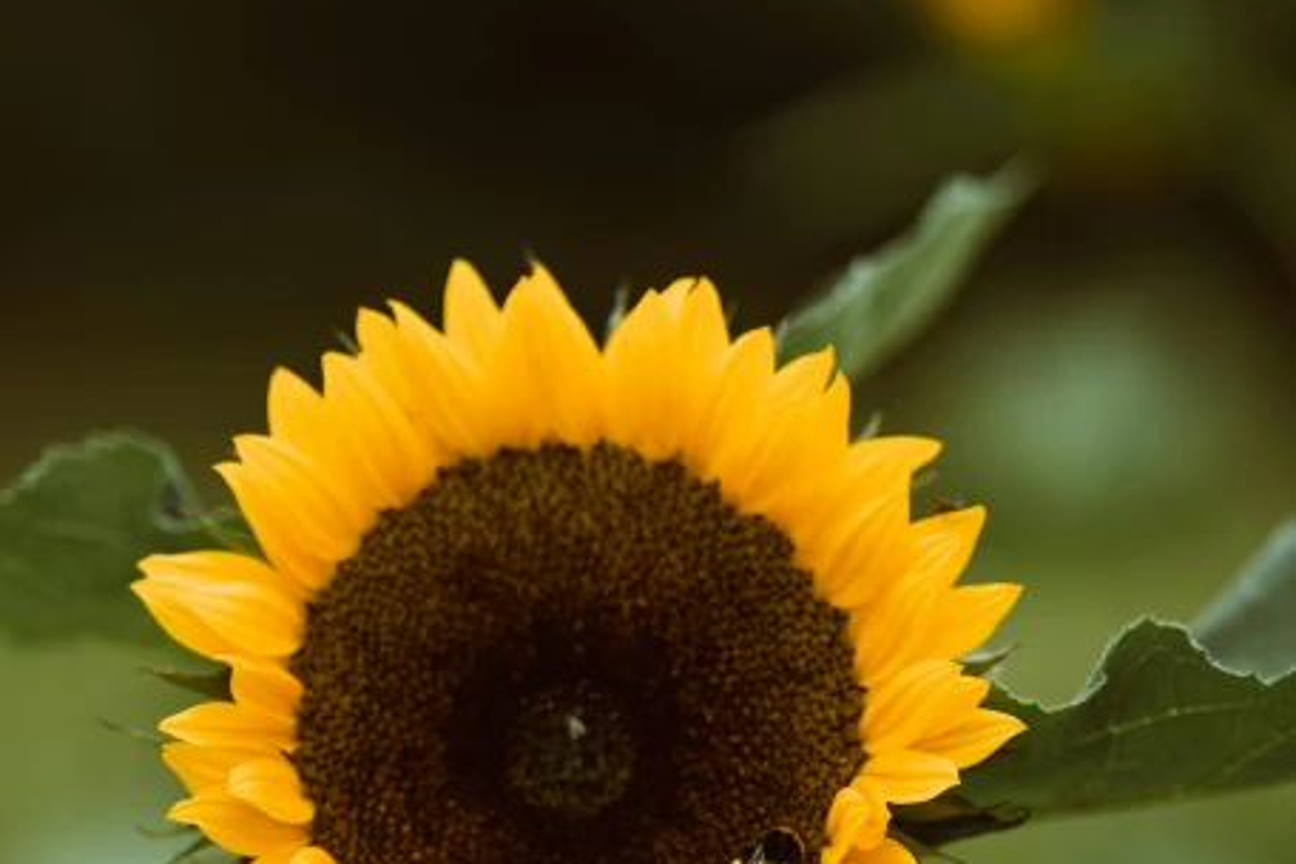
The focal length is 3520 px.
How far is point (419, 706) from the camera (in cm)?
54.6
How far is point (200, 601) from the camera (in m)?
0.531
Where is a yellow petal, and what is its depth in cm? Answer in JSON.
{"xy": [541, 370], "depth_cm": 54.4}
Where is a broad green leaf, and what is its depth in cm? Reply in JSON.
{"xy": [908, 277], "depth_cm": 58.7}
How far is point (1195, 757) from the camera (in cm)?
52.7
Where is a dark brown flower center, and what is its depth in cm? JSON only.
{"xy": [569, 723], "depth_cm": 55.2}
